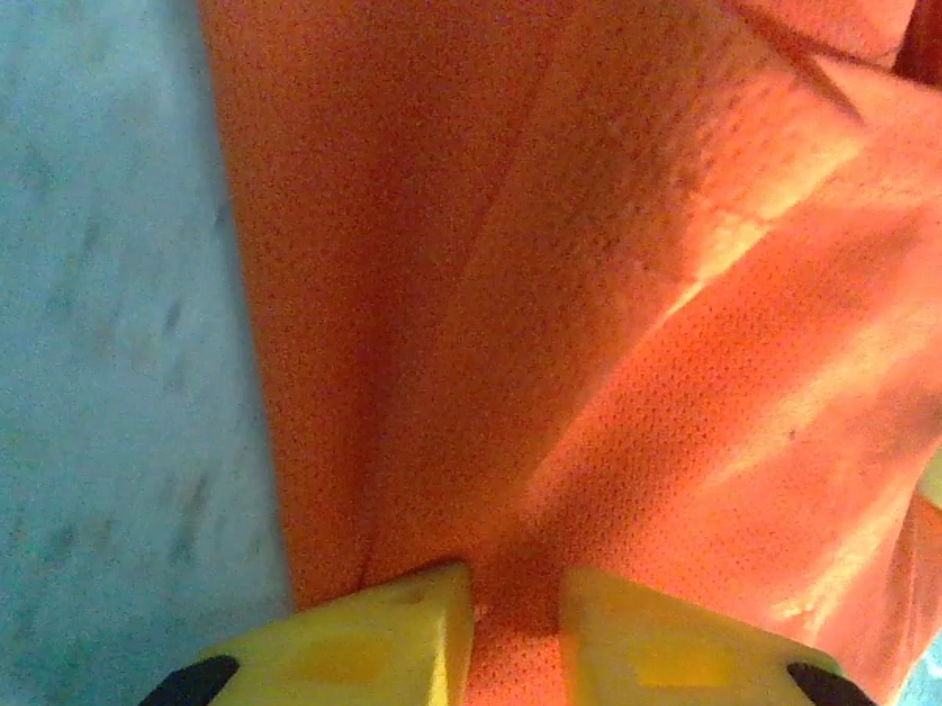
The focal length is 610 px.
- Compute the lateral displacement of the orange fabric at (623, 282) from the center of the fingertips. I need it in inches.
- right by 0.6 inches
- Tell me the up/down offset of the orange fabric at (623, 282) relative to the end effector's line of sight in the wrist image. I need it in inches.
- up by 1.8 inches
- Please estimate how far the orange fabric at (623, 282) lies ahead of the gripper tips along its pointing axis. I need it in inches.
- 0.4 inches
